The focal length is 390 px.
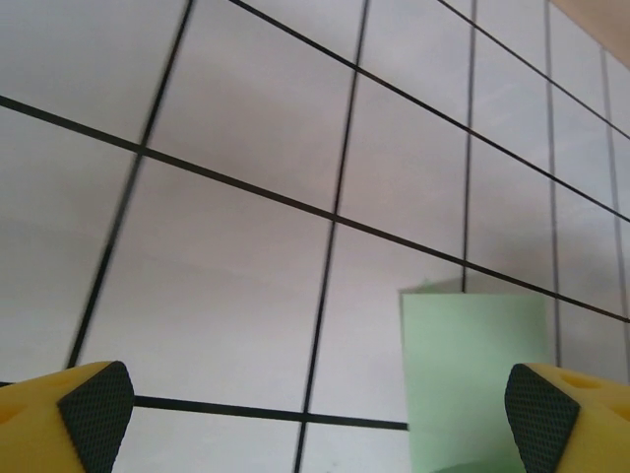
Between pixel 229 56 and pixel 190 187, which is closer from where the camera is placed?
pixel 190 187

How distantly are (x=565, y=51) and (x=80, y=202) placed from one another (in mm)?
441

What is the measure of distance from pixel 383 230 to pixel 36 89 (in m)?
0.175

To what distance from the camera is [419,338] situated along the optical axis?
0.727 ft

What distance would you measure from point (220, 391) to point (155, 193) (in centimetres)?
8.9

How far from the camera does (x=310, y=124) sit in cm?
21.5

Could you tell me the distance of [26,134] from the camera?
0.149 m

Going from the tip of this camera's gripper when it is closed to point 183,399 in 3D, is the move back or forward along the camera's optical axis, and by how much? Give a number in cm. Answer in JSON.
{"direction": "forward", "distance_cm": 6.4}

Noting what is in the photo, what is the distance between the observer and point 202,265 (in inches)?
6.75

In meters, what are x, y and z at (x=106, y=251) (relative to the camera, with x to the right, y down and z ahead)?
(-0.082, 0.005, 0.155)

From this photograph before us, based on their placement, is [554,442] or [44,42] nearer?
[554,442]

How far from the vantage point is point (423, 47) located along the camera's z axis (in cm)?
27.5

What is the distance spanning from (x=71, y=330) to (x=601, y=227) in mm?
406

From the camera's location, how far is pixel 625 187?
383mm

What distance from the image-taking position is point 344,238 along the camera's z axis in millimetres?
210

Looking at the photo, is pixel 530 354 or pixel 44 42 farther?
pixel 530 354

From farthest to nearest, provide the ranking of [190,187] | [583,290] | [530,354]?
[583,290], [530,354], [190,187]

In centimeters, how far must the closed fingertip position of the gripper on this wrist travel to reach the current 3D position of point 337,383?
10.5

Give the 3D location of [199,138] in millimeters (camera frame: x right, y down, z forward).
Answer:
(-54, -47, 183)

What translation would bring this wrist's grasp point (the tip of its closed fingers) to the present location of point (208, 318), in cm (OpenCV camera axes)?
(-4.7, 0.0, 7.4)

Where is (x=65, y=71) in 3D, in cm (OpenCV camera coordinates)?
(-10.3, -7.0, 16.0)

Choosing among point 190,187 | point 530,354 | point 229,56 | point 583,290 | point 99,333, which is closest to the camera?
point 99,333

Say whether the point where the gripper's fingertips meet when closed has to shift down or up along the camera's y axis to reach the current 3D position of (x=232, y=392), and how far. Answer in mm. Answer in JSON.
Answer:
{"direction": "down", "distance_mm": 32}

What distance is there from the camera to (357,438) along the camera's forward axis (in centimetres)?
19.1

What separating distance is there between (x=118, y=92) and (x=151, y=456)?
151 mm

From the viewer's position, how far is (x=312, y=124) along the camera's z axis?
215 millimetres

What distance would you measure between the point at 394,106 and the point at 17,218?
8.19 inches
